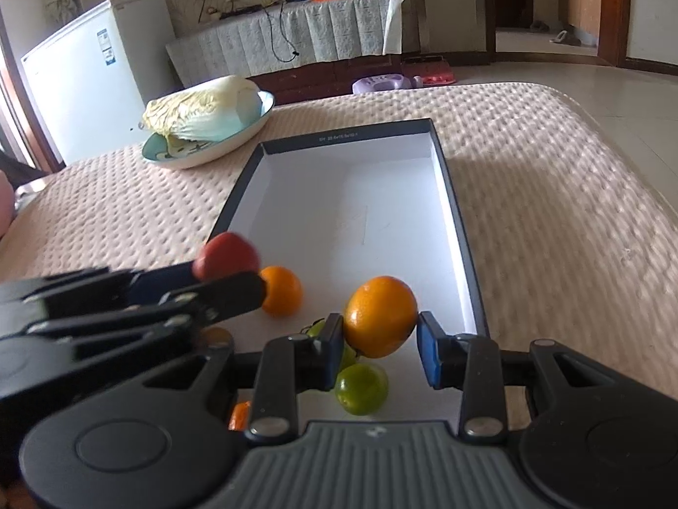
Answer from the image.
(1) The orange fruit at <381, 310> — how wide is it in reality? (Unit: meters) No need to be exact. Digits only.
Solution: 0.03
